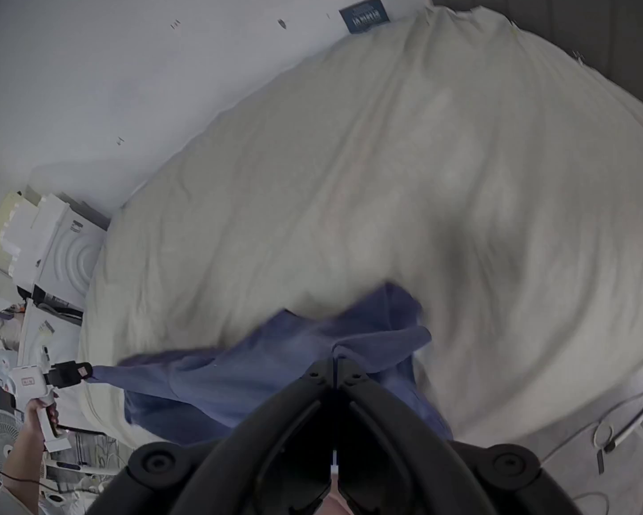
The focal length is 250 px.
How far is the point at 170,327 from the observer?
434 mm

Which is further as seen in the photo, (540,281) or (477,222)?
(477,222)

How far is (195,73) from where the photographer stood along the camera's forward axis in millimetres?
811

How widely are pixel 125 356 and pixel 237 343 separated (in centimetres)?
45.2

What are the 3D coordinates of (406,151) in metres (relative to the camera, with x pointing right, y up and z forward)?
(0.122, 0.154, 0.332)

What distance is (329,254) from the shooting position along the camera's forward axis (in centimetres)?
32.4

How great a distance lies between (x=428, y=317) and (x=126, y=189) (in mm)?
1687

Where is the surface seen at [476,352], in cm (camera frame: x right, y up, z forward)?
(14.6, -9.2, 20.1)

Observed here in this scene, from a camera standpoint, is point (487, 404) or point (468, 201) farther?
point (468, 201)

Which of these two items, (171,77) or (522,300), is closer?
(522,300)

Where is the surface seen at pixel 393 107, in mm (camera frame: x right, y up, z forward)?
(122, 261, 377)

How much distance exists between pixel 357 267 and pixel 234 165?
433 mm

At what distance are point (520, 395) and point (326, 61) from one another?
36.06 inches

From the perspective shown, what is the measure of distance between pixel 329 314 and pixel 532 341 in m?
0.223

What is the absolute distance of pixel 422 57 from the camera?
0.402 meters

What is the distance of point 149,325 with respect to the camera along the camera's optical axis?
48.0 cm

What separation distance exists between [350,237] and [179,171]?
2.567 ft

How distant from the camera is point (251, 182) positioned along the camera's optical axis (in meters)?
0.486

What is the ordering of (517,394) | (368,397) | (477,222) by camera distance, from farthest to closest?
(477,222) → (517,394) → (368,397)

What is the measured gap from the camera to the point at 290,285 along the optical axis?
1.087 feet

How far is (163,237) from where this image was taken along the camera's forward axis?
0.610 metres

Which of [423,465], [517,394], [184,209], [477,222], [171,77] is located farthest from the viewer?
[171,77]

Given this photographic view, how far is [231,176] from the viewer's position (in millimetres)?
544
